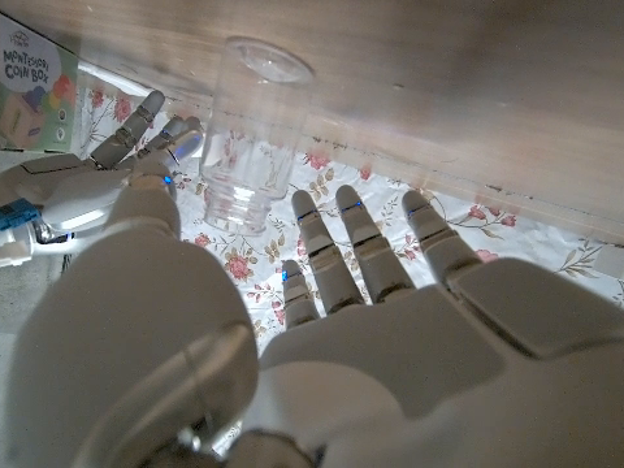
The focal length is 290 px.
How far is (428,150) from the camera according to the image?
228 millimetres

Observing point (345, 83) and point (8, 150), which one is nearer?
point (345, 83)

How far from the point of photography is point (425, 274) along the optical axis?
60.3cm

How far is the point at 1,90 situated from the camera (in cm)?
21.2

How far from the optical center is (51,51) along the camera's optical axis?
25.2 cm

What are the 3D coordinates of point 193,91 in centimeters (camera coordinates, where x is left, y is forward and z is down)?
(12.5, 29.8, -13.7)

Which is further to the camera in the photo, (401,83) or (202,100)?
(202,100)

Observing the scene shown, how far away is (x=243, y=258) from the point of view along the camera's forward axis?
71.7 centimetres

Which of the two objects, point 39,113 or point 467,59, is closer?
point 467,59

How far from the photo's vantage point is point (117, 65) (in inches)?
10.89

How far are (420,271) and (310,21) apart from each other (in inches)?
22.55

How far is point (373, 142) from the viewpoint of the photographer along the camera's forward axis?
0.262 metres

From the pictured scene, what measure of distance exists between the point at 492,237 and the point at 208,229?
2.058ft

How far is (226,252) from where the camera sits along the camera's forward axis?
72.9cm

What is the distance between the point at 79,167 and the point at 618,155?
14.27 inches

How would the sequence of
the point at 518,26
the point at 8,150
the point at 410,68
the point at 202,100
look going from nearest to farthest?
the point at 518,26
the point at 410,68
the point at 8,150
the point at 202,100

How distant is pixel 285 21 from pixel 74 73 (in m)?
0.318

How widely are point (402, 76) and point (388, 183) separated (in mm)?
506

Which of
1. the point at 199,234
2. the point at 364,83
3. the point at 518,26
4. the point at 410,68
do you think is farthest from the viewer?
the point at 199,234

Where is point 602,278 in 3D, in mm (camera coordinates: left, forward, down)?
(-495, 532, 72)

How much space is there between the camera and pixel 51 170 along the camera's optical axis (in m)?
0.235

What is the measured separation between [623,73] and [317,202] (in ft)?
1.892

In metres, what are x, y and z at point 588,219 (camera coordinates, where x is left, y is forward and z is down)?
(-0.292, 0.330, -0.014)
